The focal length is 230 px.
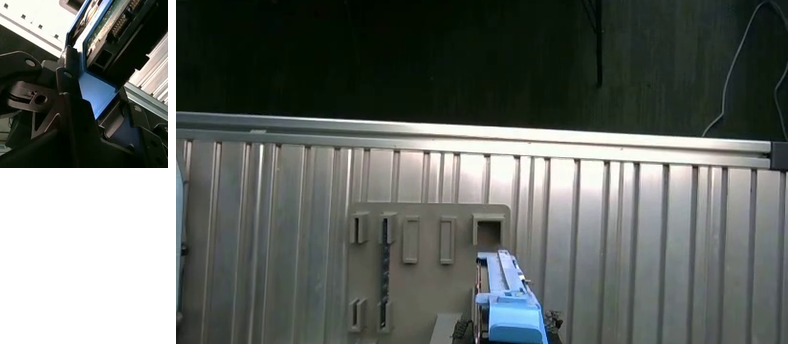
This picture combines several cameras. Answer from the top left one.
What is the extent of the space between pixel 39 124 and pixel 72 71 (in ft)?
0.111

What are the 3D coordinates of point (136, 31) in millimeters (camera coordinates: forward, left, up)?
(118, -27, 27)

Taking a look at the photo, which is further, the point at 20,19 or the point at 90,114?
the point at 20,19

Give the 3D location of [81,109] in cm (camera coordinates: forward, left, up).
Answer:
(9.1, 0.1, -1.0)

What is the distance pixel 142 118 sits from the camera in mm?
121

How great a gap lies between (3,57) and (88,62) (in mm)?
49

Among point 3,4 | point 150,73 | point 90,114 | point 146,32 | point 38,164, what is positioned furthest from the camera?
point 150,73

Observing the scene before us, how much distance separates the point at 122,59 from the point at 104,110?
0.113ft

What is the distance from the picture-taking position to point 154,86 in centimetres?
56.2

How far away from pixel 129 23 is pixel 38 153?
0.080 meters

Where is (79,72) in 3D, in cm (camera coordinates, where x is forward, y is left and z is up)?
(13.1, 0.3, 0.7)

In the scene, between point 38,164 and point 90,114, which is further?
point 90,114

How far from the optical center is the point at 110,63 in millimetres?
127

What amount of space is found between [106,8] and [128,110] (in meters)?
0.066

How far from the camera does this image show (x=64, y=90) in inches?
4.01

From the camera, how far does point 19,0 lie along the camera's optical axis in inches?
17.80

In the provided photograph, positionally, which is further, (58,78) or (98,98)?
(98,98)

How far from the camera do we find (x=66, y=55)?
0.469 ft

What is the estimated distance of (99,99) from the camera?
0.135 metres

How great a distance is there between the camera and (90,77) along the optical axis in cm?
12.8

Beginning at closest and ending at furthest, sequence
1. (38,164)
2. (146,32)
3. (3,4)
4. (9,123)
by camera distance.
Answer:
(38,164) → (146,32) → (3,4) → (9,123)

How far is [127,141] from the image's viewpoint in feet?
0.349

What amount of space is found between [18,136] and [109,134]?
47.70 inches
